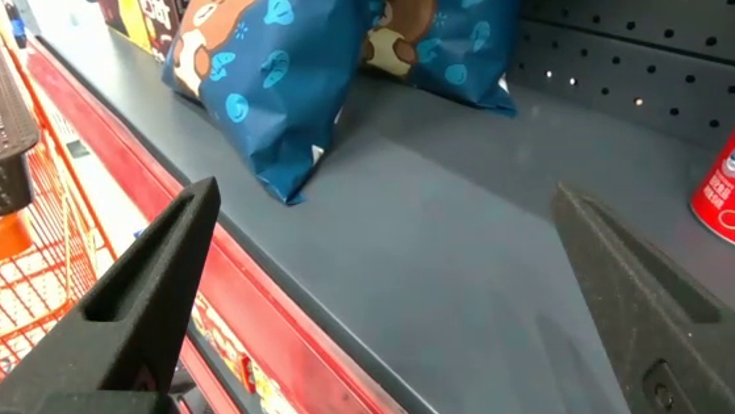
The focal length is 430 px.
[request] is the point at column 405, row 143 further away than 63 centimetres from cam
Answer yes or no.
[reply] no
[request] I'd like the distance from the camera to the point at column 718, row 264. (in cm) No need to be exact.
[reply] about 23 centimetres
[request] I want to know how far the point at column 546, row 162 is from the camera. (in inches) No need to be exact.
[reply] about 12 inches
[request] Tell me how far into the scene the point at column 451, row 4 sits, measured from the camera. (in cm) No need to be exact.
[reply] about 35 centimetres
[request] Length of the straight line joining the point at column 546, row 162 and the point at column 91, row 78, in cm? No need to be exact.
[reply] about 41 centimetres
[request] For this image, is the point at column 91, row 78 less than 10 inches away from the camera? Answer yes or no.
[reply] no
